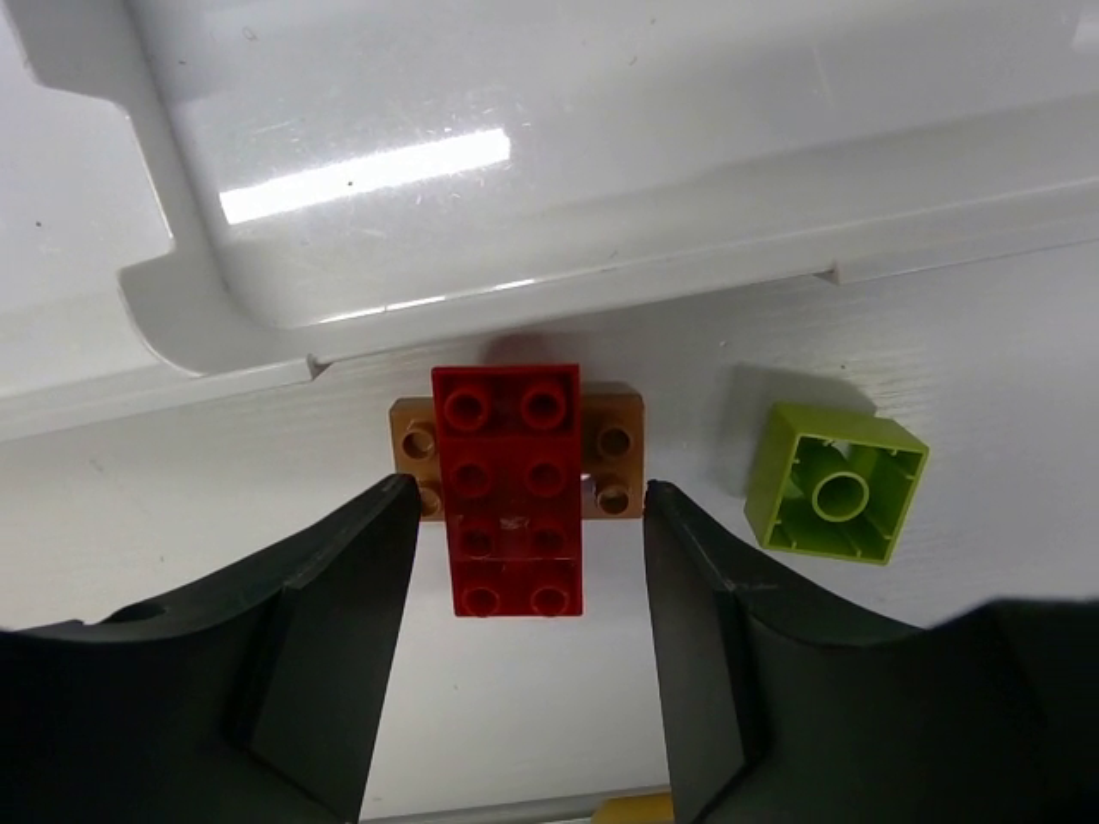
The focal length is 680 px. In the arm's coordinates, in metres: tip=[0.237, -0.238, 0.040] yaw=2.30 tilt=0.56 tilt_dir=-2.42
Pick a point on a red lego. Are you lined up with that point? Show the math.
Red lego: at (505, 419)
Where the gripper would land: (522, 491)
Error right in the image: about -0.004 m
Error up in the image: about 0.015 m
Image right, in the arm's axes = (cos(yaw), sin(yaw)) = (cos(2.30), sin(2.30)) = (-0.666, 0.746)
Image up, in the arm's axes = (-sin(yaw), cos(yaw)) = (-0.746, -0.666)
Move = error right * image right + error up * image up = -0.004 * (-0.666, 0.746) + 0.015 * (-0.746, -0.666) = (-0.009, -0.013) m
Goal = tip + move = (0.237, -0.238) + (-0.009, -0.013) = (0.228, -0.251) m
Length of the move = sqrt((-0.009)^2 + (-0.013)^2) = 0.016 m
Lined up (within 0.02 m)? 0.016 < 0.02, so yes
